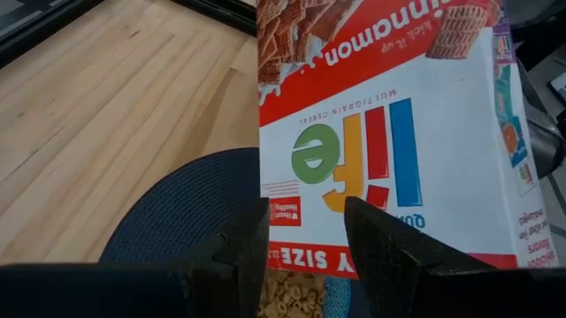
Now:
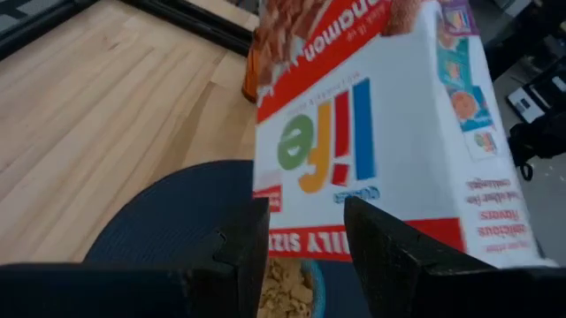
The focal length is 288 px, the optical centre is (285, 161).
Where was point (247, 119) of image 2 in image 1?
hidden
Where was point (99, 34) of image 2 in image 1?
[122, 22]
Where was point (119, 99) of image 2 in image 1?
[141, 86]
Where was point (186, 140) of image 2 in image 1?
[206, 128]
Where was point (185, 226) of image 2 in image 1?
[204, 214]
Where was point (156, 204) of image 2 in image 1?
[176, 192]
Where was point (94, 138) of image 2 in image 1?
[116, 125]
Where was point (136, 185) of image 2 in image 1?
[157, 172]
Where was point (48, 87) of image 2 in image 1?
[73, 75]
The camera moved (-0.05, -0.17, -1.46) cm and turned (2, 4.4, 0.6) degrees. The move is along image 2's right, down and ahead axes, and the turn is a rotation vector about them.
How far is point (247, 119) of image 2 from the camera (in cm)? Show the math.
In image 1: hidden, so can't triangulate
Estimated depth ~ 50.1 cm
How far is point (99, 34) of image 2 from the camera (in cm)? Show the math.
In image 1: (122, 22)
Lens distortion: small
Without the rotation = (122, 22) rotated by (-2, -4.4, -0.6) degrees = (93, 30)
Parallax in x = 93 - 99 = -6 px, too small to triangulate
Estimated depth ~ 48.7 cm
